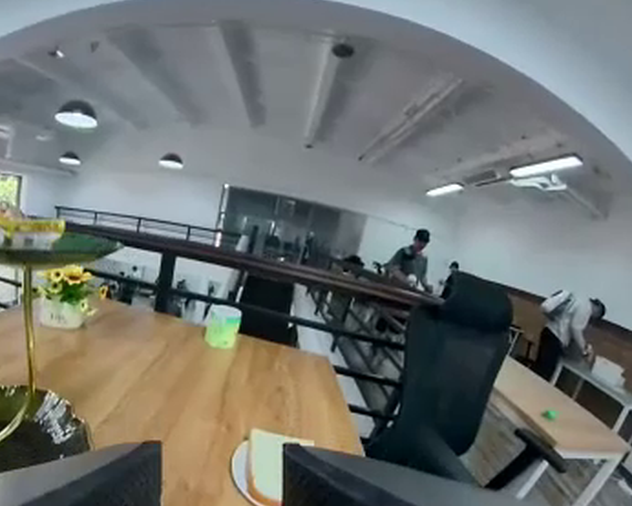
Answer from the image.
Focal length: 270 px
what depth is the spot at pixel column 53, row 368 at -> 0.345 m.
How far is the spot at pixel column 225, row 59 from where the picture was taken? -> 3.828 m.
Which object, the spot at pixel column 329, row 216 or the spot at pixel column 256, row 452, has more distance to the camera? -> The spot at pixel column 329, row 216.
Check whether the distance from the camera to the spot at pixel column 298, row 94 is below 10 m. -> Yes.
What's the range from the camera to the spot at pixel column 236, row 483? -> 0.287 m.
